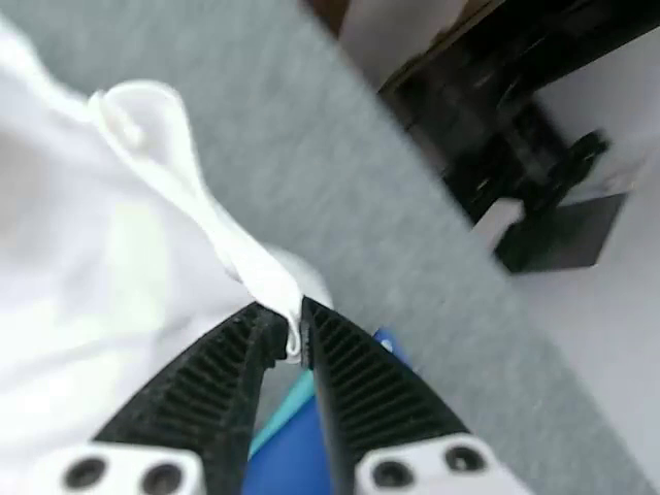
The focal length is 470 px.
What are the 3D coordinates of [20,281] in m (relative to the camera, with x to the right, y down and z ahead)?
(-0.152, 0.020, 0.236)

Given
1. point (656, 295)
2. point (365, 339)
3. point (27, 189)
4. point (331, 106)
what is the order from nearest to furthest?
point (365, 339), point (27, 189), point (331, 106), point (656, 295)

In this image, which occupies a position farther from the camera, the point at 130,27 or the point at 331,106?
the point at 331,106

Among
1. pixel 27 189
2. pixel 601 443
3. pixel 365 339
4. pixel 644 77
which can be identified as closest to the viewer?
pixel 365 339

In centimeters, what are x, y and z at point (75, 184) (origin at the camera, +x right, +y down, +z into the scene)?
(-12.8, -2.9, 24.3)

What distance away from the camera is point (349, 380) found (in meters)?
0.098

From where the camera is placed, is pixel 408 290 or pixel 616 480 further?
pixel 616 480

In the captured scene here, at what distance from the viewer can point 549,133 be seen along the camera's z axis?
1.405 metres

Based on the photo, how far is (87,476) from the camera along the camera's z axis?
2.84 inches

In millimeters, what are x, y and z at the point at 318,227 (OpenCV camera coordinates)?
(-4, -10, 341)

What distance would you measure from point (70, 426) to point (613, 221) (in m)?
1.075

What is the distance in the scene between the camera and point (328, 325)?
0.117m

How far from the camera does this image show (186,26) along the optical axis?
12.89 inches

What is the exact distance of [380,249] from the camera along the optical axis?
14.23 inches

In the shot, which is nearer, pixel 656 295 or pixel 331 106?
pixel 331 106

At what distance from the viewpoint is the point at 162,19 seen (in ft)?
1.057

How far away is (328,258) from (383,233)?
5.3 centimetres

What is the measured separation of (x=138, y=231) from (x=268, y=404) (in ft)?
0.455

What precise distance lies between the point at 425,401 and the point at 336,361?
2.1 centimetres

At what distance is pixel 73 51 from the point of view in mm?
294

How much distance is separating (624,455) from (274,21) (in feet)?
1.639

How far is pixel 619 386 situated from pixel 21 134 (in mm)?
813

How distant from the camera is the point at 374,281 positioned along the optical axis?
355 mm
